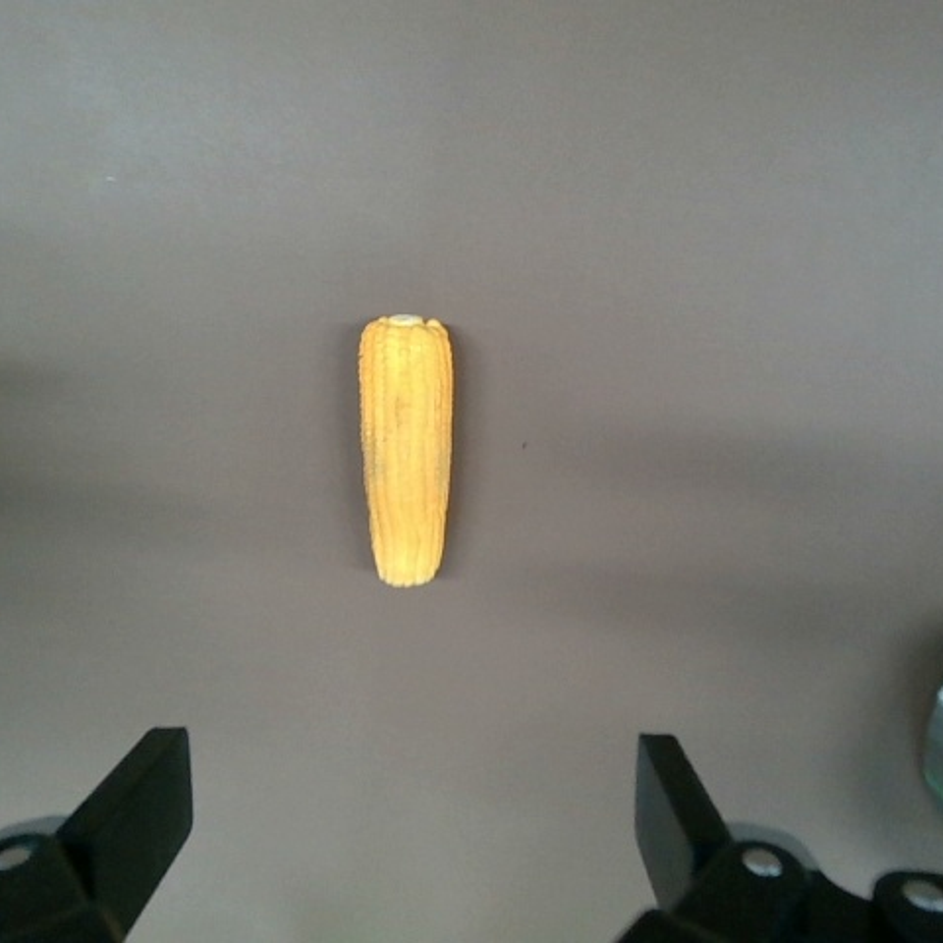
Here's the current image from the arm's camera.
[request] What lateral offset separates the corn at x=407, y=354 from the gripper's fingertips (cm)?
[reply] The lateral shift required before the jaws line up with the corn is 2.0 cm left.
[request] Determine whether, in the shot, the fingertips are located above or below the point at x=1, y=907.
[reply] In the shot, the fingertips are above the point at x=1, y=907.
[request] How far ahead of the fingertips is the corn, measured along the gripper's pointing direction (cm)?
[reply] Projected onto the approach axis, the distance from the fingertips to the corn comes to 25.0 cm.
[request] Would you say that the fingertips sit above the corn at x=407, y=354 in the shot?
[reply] No.
